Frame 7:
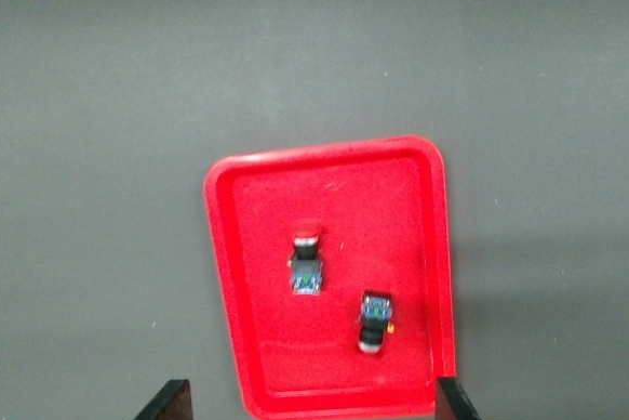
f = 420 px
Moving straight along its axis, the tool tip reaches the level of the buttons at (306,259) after 31.5 centimeters.
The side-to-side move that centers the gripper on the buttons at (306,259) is 3.0 centimeters left.
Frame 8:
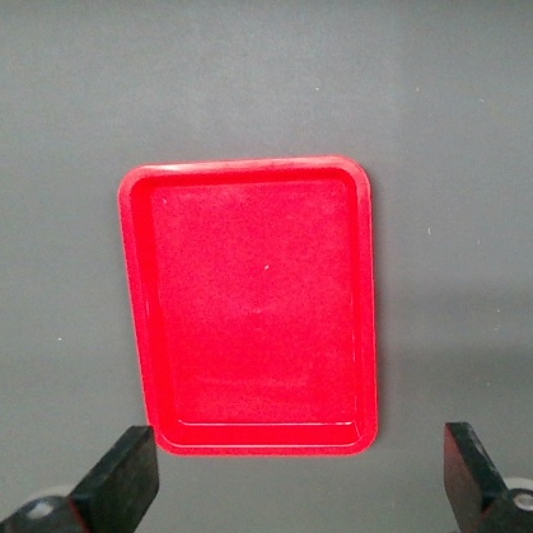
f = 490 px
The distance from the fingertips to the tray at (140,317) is 43.6 centimeters.
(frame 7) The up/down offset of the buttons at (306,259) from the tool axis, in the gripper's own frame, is 2.1 centimeters up.
